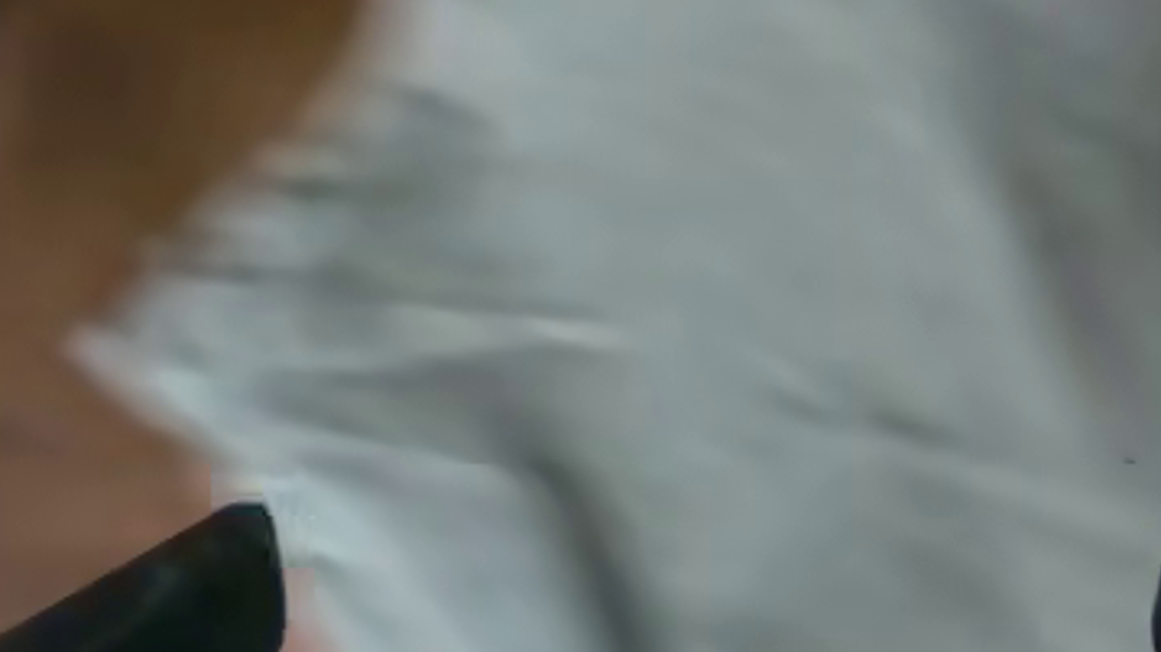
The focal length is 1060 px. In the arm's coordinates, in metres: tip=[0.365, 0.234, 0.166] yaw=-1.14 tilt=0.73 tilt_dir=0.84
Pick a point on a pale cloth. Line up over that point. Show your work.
Pale cloth: pixel (925, 218)
Going straight down, the gripper lands at: (957, 511)
Error right in the picture ~ -0.005 m
Error up in the picture ~ 0.073 m
Picture right, in the arm's axes = (cos(yaw), sin(yaw)) = (cos(-1.14), sin(-1.14)) = (0.418, -0.909)
Picture up, in the arm's axes = (-sin(yaw), cos(yaw)) = (0.909, 0.418)
Move = error right * picture right + error up * picture up = -0.005 * (0.418, -0.909) + 0.073 * (0.909, 0.418) = (0.064, 0.035) m
New position = tip + move = (0.365, 0.234) + (0.064, 0.035) = (0.429, 0.269) m
Distance to move = sqrt(0.064**2 + 0.035**2) = 0.073 m
Lined up already (within 0.02 m)? 0.073 >= 0.02, so no
